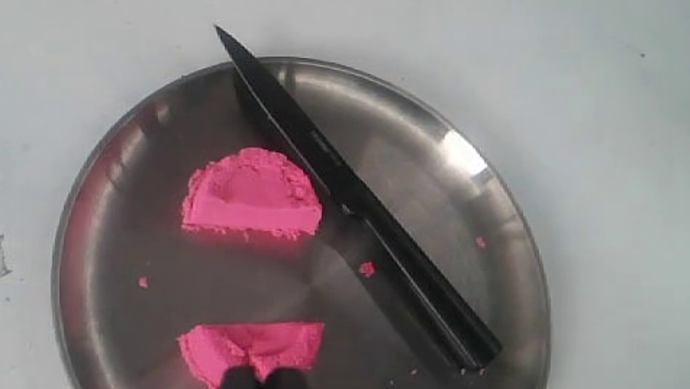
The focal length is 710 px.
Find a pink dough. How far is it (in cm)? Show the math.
Location: (213, 349)
Edge pixels: (184, 358), (317, 352)
Span in the image = √((317 - 184)² + (358 - 352)²) = 133 px
Physical span ≈ 6.4 cm
Depth = focal length · physical span / span in the image = 710 · 6.4 / 133 = 34.2 cm
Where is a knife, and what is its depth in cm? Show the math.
Location: (464, 340)
Edge pixels: (236, 72), (485, 365)
Span in the image = √((485 - 236)² + (365 - 72)²) = 385 px
Physical span ≈ 20.7 cm
Depth = focal length · physical span / span in the image = 710 · 20.7 / 385 = 38.2 cm
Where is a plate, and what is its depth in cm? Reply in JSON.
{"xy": [135, 279], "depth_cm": 35.5}
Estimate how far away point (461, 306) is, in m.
0.375
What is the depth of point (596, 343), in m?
0.405
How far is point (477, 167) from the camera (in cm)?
41.2
